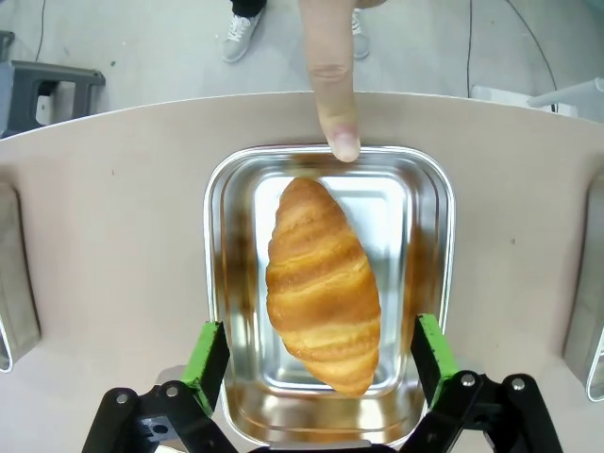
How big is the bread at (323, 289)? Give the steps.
Physical size ~ 12.2 cm
Endpoints: (323, 186), (323, 381)
Size in the image = 381 - 186 = 195 px
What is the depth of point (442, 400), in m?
0.083
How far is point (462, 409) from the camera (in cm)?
7.8
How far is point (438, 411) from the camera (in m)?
0.078
